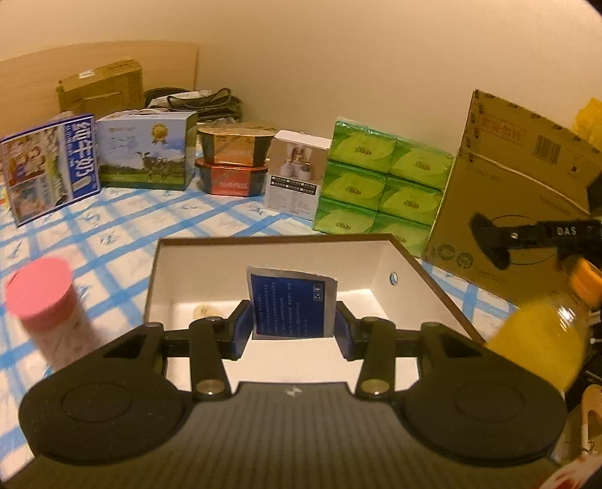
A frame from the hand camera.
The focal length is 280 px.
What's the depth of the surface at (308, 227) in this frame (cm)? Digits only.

65.1

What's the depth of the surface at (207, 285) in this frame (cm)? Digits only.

38.2

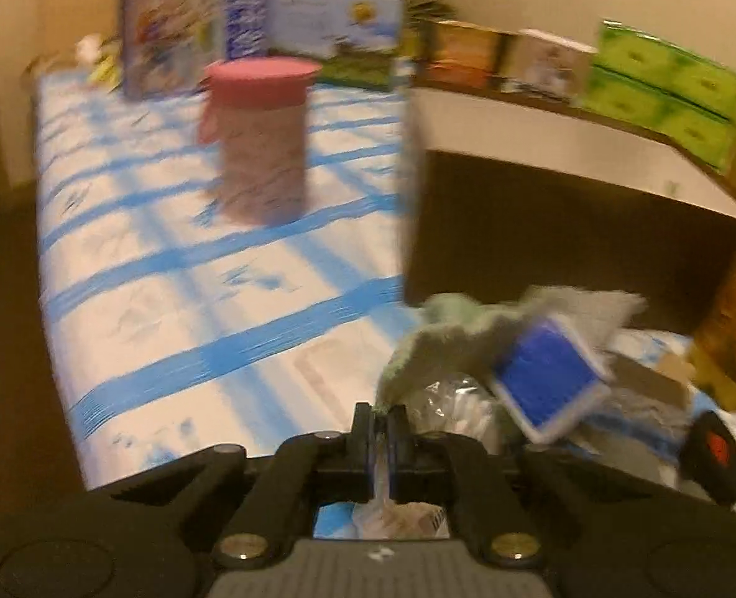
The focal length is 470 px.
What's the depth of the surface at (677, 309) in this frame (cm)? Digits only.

32.4

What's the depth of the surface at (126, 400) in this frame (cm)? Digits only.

23.5

